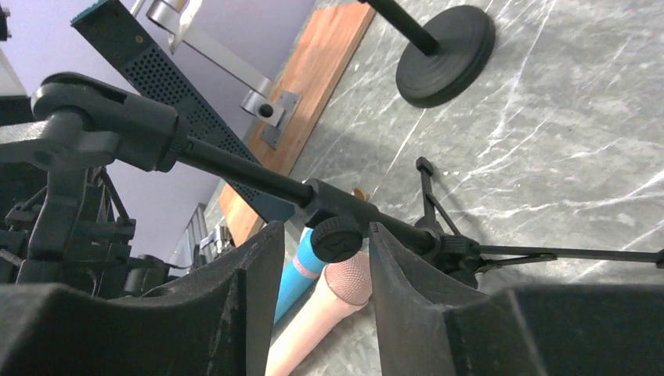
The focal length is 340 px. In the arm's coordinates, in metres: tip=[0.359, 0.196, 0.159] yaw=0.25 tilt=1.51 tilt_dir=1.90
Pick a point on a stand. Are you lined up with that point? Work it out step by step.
Stand: at (448, 50)
Going straight down, the gripper lands at: (493, 296)
Offset right in the image ≈ 0.028 m, after correcting for the viewing angle (in raw pixels, the point is left of the landing spot)
Offset up in the image ≈ 0.221 m
Image right, in the arm's axes = (cos(yaw), sin(yaw)) = (cos(0.25), sin(0.25)) = (0.969, 0.247)
Image up, in the arm's axes = (-sin(yaw), cos(yaw)) = (-0.247, 0.969)
Move = offset right × image right + offset up × image up = 0.028 × (0.969, 0.247) + 0.221 × (-0.247, 0.969) = (-0.027, 0.221) m
Target = tip + move = (0.359, 0.196) + (-0.027, 0.221) = (0.332, 0.417) m
Distance to move = √((-0.027)² + 0.221²) = 0.223 m
Lined up (within 0.02 m)? 0.223 ≥ 0.02, so no
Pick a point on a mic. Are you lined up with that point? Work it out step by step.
Mic: at (342, 293)
Going straight down, the gripper lands at: (493, 296)
Offset right in the image ≈ -0.110 m
Offset up in the image ≈ 0.019 m
Image right, in the arm's axes = (cos(yaw), sin(yaw)) = (cos(0.25), sin(0.25)) = (0.969, 0.247)
Image up, in the arm's axes = (-sin(yaw), cos(yaw)) = (-0.247, 0.969)
Move = offset right × image right + offset up × image up = -0.110 × (0.969, 0.247) + 0.019 × (-0.247, 0.969) = (-0.111, -0.009) m
Target = tip + move = (0.359, 0.196) + (-0.111, -0.009) = (0.248, 0.187) m
Distance to move = √((-0.111)² + (-0.009)²) = 0.111 m
Lined up (within 0.02 m)? 0.111 ≥ 0.02, so no
